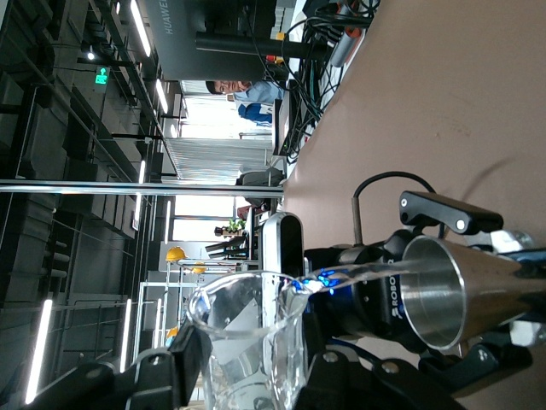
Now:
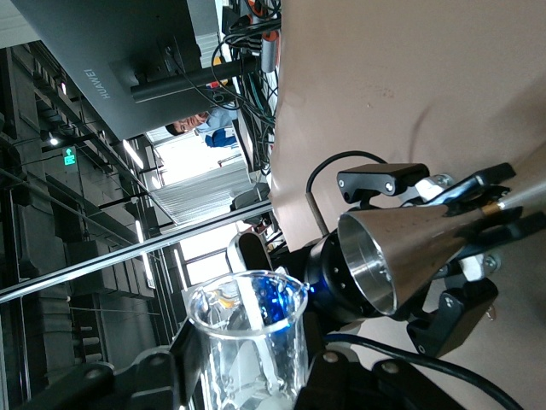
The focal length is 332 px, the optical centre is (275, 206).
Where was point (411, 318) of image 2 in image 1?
[426, 353]
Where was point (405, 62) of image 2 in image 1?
[498, 107]
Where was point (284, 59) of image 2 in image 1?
[359, 59]
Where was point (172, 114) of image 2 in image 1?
[224, 72]
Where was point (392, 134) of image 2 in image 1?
[452, 171]
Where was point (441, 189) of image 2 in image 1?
[520, 247]
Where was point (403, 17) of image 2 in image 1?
[518, 63]
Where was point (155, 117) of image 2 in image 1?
[206, 69]
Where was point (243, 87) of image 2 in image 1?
[303, 72]
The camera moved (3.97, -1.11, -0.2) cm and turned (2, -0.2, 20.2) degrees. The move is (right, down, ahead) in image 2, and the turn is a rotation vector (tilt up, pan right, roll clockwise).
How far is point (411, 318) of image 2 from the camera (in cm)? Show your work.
Same point in image 1: (426, 353)
Lens distortion: small
Corrected for the turn = (426, 353) rotated by (-2, 0.2, -20.2) degrees = (474, 304)
Disparity in x = 474 - 411 = 63 px
Pixels from centre = 474 - 275 = 199 px
Depth = (focal length * move right - pixels from centre * move ahead) / disparity = (332 * 3.97 - 199 * (-0.2)) / 63 = (1318.04 - (-39.8)) / 63 = 1357.84 / 63 = 21.6 cm
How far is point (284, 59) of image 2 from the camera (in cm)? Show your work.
Same point in image 1: (359, 59)
Lens distortion: small
Corrected for the turn = (359, 59) rotated by (-2, 0.2, -20.2) degrees = (306, 53)
Disparity in x = 306 - 284 = 22 px
Pixels from centre = 306 - 275 = 31 px
Depth = (focal length * move right - pixels from centre * move ahead) / disparity = (332 * 3.97 - 31 * (-0.2)) / 22 = (1318.04 - (-6.2)) / 22 = 1324.24 / 22 = 60.2 cm
